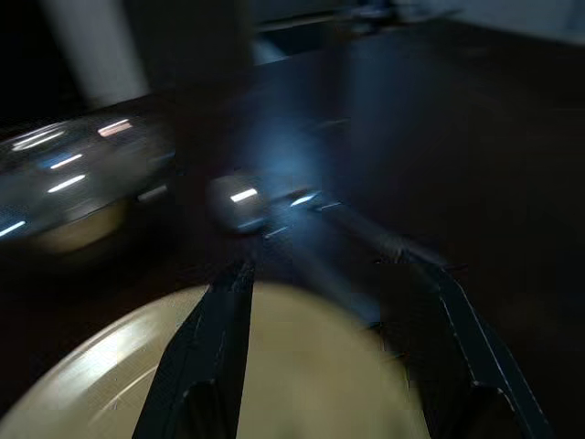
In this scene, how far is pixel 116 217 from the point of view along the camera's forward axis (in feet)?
0.795

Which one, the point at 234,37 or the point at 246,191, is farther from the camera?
the point at 234,37

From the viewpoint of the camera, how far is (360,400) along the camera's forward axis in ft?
0.608

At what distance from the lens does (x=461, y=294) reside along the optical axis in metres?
0.081

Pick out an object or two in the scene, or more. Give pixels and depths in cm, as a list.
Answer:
- spoon [239,200]: 33.0 cm
- plate [302,374]: 20.1 cm

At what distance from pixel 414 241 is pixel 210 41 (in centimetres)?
78.6

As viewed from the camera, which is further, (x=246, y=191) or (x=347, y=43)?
(x=347, y=43)

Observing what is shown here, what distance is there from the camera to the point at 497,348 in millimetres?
70

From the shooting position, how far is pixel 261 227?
0.302 meters

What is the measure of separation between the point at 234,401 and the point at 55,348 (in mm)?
204

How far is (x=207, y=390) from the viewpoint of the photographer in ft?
0.217

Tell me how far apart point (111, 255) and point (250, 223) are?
0.106 metres

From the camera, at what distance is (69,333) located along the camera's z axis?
23.5cm

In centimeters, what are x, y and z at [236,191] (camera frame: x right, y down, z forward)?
(-5.4, -2.4, 34.0)

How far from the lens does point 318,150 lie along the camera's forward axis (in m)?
0.391

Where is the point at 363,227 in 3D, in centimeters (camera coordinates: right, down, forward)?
(5.3, 0.7, 29.2)

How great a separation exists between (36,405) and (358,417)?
0.161 metres

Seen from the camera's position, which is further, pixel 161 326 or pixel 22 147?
pixel 22 147
